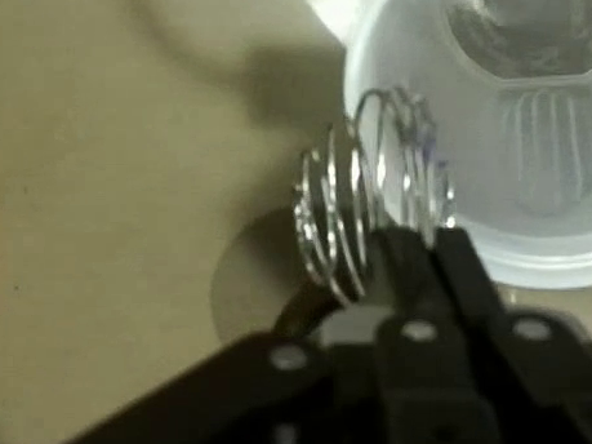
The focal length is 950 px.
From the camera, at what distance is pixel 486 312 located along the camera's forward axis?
13.9 cm

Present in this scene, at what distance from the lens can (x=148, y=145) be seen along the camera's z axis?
37.9 cm

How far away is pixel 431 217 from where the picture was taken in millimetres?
191

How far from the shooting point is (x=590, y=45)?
0.311 metres

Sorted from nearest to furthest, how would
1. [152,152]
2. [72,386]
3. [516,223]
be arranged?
[516,223] < [152,152] < [72,386]

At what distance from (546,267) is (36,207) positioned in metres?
0.249

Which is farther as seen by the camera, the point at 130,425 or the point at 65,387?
the point at 65,387

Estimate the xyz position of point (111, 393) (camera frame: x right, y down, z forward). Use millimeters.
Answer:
(-85, 78, 433)

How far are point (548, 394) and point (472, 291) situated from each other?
0.109 feet

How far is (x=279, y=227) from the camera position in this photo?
38.0 cm

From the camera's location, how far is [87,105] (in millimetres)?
377

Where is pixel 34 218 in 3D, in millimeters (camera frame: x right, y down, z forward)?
(-113, -1, 404)

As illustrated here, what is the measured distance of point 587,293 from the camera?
36.4 centimetres

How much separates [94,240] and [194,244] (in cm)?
4.5

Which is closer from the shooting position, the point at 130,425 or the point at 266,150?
the point at 130,425

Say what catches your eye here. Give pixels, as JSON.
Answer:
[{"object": "silver wire whisk ball", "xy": [374, 189]}, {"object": "clear cup", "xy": [591, 78]}]

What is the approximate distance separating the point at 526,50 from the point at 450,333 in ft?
0.684

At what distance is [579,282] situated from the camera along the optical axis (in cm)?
22.4
